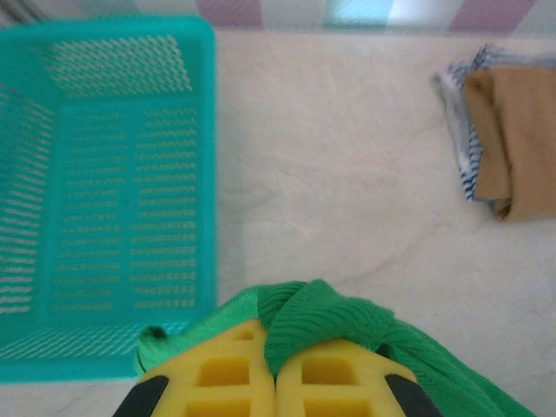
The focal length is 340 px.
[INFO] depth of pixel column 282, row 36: 47cm
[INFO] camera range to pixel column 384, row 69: 45cm
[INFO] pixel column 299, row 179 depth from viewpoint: 42cm
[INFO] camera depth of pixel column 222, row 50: 47cm
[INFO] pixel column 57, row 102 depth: 44cm
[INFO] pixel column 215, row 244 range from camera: 30cm
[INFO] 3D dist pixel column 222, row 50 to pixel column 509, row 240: 44cm
